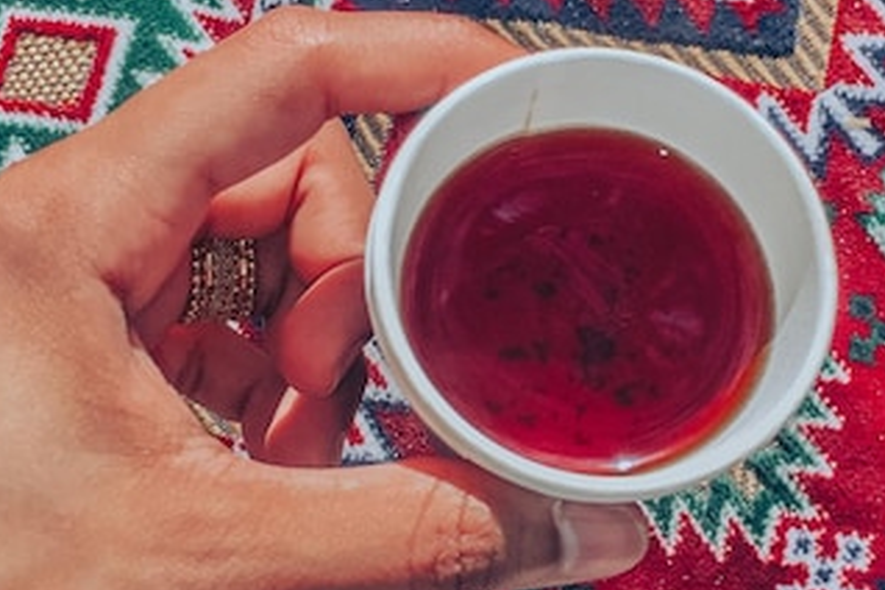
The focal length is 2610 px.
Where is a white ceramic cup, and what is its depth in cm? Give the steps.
Location: (688, 137)
Opposite edges: (410, 132), (827, 349)
Size in pixels = √((827 - 410)² + (349 - 132)²) = 470 px
Physical size ≈ 7.3 cm
Distance = focal length · physical size / size in pixels = 2610 · 7.3 / 470 = 40.5 cm
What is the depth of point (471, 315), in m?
0.413
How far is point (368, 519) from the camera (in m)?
0.409
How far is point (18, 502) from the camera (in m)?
0.417
